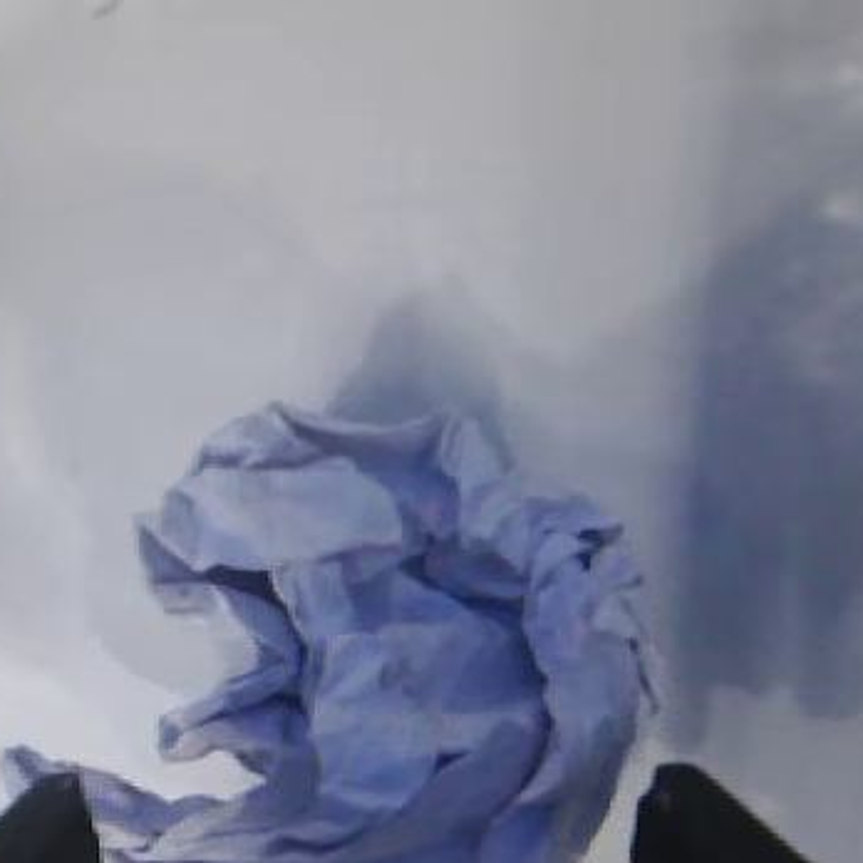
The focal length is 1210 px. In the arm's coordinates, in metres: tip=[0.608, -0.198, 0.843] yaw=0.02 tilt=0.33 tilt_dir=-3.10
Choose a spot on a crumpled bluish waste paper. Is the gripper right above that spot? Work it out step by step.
Crumpled bluish waste paper: pixel (400, 732)
Where the gripper would land: (355, 803)
Gap right in the picture ~ 0.004 m
Gap up in the picture ~ 0.010 m
Picture right, in the arm's axes = (cos(yaw), sin(yaw)) = (cos(0.02), sin(0.02)) = (1.000, 0.020)
Picture up, in the arm's axes = (-sin(yaw), cos(yaw)) = (-0.020, 1.000)
Move = gap right * picture right + gap up * picture up = 0.004 * (1.000, 0.020) + 0.010 * (-0.020, 1.000) = (0.004, 0.010) m
New position = tip + move = (0.608, -0.198) + (0.004, 0.010) = (0.612, -0.188) m
Length of the move = sqrt(0.004**2 + 0.010**2) = 0.011 m
Lined up (within 0.02 m)? 0.011 < 0.02, so yes
